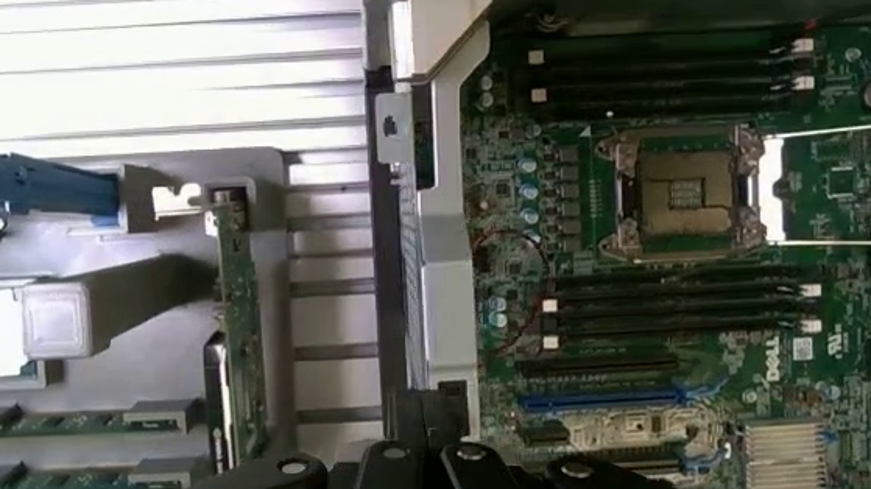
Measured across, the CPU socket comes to 3.1 inches.
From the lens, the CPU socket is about 13.7 inches away.
